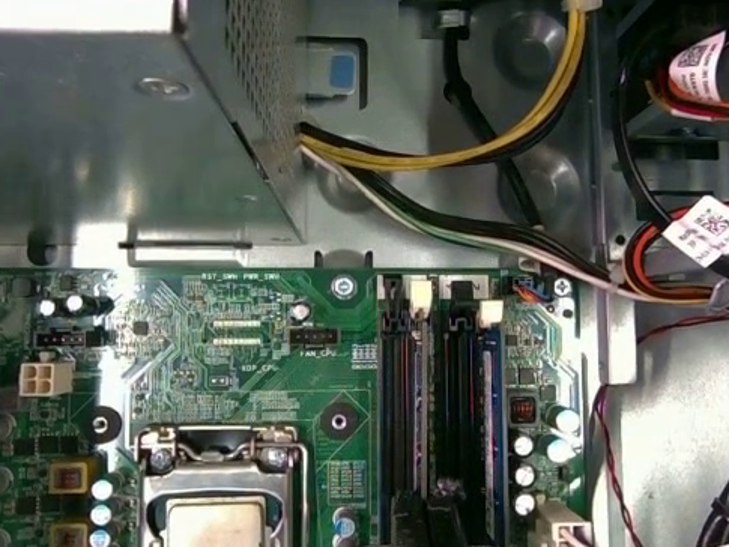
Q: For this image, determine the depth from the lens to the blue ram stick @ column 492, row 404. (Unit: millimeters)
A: 178mm.
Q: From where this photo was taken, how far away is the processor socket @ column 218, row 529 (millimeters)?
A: 182mm.
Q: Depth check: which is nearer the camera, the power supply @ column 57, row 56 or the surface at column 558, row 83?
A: The power supply @ column 57, row 56.
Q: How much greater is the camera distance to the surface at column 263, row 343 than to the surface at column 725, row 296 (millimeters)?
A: 26mm.
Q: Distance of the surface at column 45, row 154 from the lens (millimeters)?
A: 97mm.
